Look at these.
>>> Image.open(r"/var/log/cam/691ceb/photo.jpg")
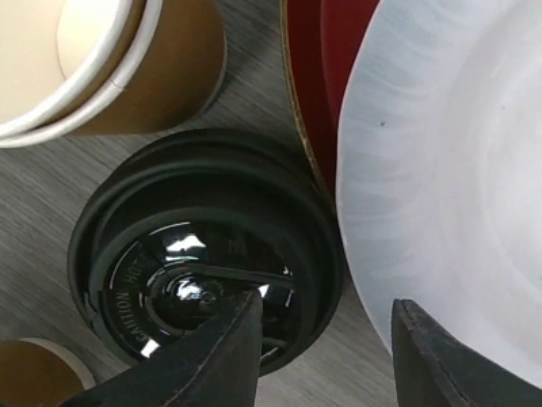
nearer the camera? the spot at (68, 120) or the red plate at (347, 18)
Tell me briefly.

The spot at (68, 120) is in front.

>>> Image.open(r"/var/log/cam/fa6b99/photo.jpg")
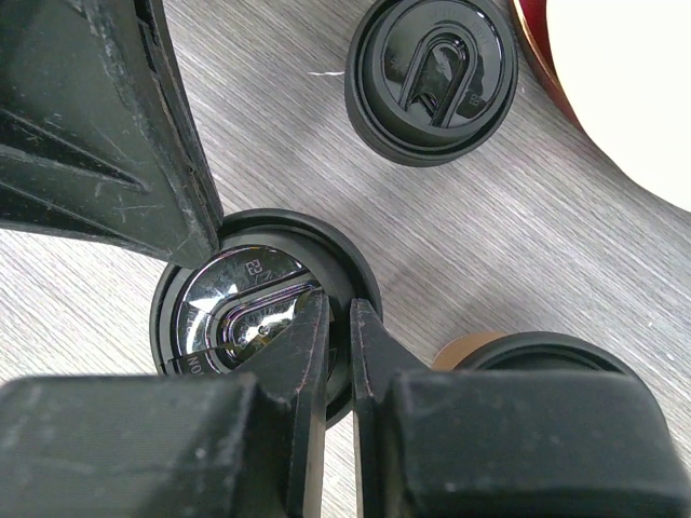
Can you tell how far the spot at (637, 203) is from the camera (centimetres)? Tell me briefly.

It's roughly 24.1 cm from the lens.

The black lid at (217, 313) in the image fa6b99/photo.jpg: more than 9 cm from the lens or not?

yes

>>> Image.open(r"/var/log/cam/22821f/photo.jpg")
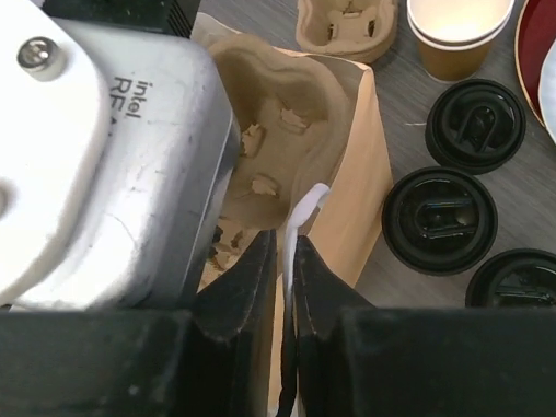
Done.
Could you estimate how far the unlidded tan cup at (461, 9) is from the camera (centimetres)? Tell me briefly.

The camera is 35.7 cm from the unlidded tan cup at (461, 9).

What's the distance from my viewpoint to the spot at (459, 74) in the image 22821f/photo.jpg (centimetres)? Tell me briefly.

Approximately 42.8 cm.

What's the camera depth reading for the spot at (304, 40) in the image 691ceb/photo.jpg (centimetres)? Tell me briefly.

It's roughly 19.4 cm from the lens.

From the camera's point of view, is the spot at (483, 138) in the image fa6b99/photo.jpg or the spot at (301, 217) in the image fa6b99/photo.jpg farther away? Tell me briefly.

The farther one is the spot at (483, 138) in the image fa6b99/photo.jpg.

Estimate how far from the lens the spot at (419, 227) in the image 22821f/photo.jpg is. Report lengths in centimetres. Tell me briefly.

About 33.3 cm from the camera.

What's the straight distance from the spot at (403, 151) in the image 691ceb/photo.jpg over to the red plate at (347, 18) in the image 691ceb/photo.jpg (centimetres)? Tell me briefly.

My estimate is 6.6 cm.

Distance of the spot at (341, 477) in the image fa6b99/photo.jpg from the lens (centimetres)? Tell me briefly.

The camera is 24.8 cm from the spot at (341, 477) in the image fa6b99/photo.jpg.

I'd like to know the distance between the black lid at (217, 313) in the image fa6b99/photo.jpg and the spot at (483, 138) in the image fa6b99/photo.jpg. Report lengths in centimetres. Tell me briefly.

They're about 15.8 cm apart.

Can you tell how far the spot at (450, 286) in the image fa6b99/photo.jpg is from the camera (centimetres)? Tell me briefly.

Looks like 24.6 cm.

